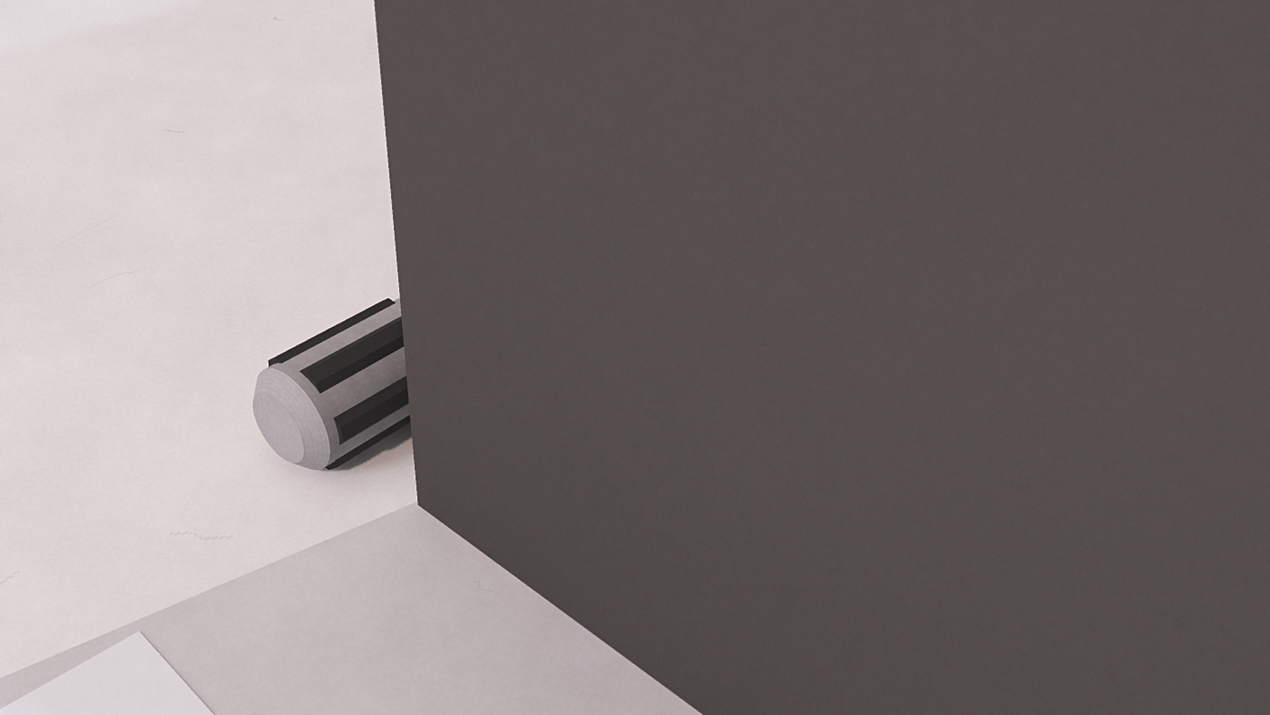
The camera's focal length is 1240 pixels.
the spot at x=70, y=497 z distance from camera (inches): 8
depth to the spot at x=1267, y=367 (inches): 4
distant one of the spot at x=1204, y=39, the spot at x=796, y=229: spot at x=796, y=229
real distance the spot at x=325, y=317 to the spot at x=796, y=229 (inches): 6
the spot at x=1070, y=596 depth value (inches): 5
viewer distance to the spot at x=1162, y=122 (inches): 4
the spot at x=325, y=317 camera range (inches): 10
